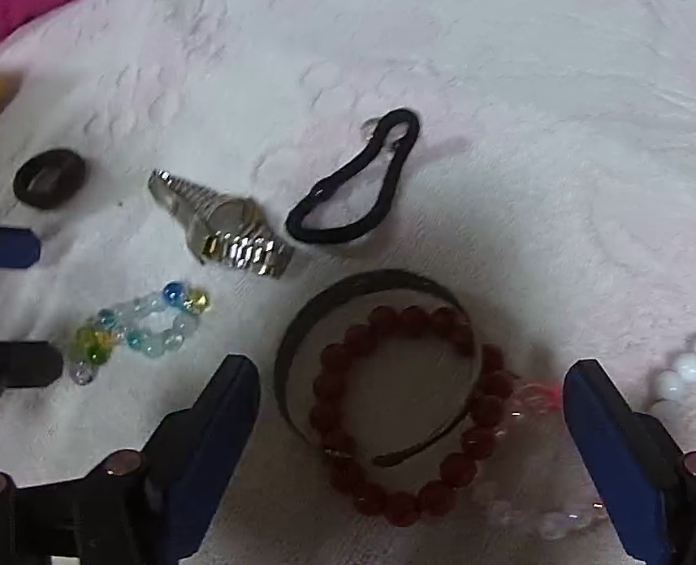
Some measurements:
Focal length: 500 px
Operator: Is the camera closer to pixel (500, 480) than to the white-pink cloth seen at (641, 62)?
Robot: yes
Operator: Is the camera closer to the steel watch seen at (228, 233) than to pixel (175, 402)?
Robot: no
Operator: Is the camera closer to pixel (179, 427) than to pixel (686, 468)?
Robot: no
